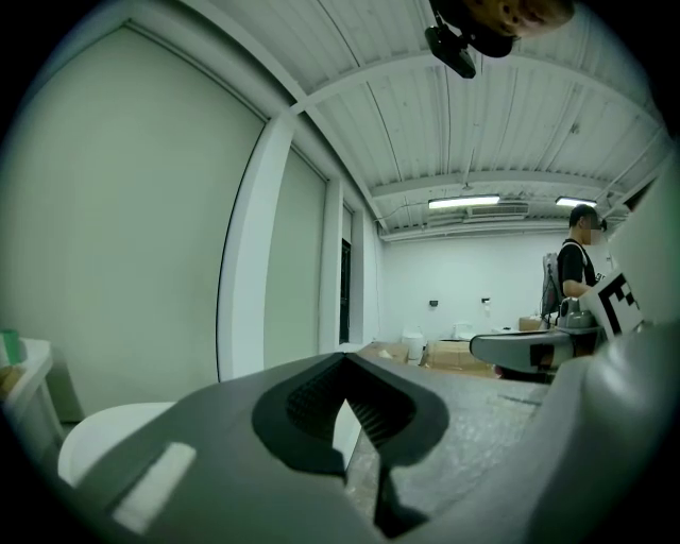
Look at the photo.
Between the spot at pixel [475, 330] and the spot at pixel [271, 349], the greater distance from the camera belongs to the spot at pixel [475, 330].
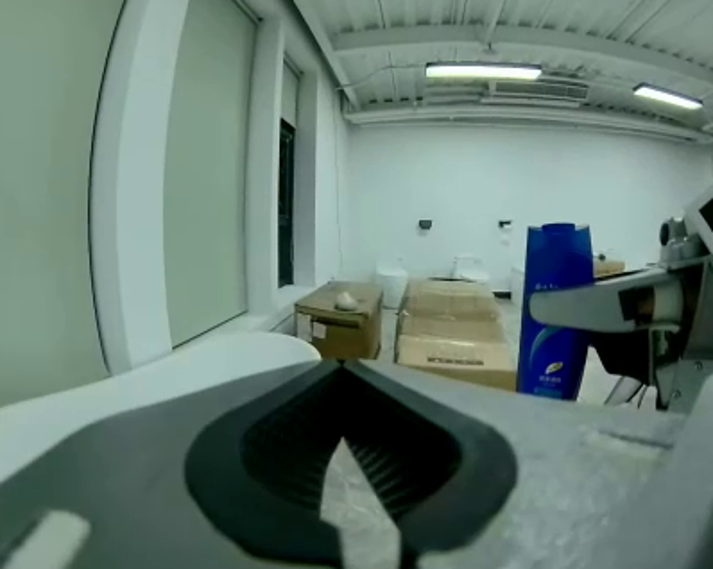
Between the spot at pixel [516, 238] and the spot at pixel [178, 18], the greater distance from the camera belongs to the spot at pixel [516, 238].
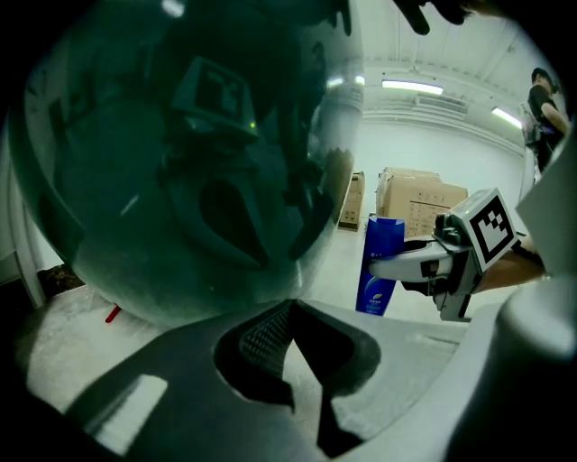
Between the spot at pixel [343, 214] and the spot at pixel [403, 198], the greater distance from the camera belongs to the spot at pixel [343, 214].
